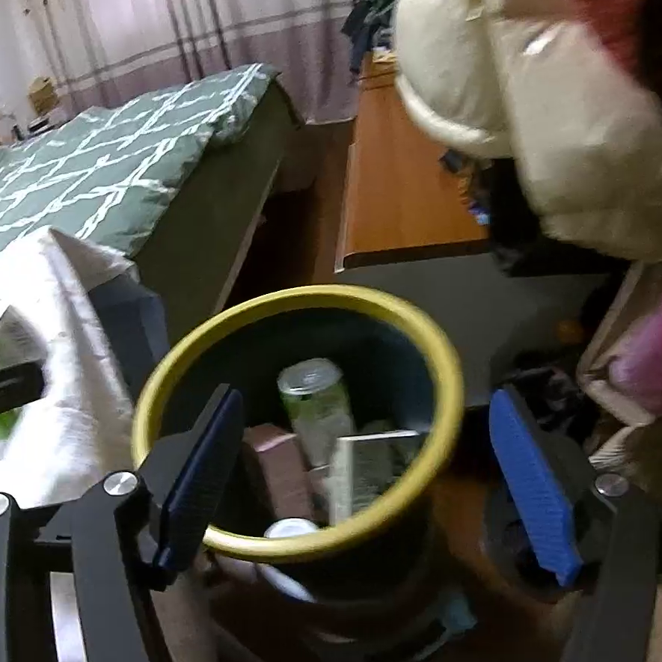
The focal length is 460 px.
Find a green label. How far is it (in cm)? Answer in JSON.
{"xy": [316, 411], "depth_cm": 38.4}
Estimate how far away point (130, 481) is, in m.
0.075
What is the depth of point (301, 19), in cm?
253.2
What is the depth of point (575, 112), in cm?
19.6
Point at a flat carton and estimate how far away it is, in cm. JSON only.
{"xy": [370, 463], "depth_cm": 37.9}
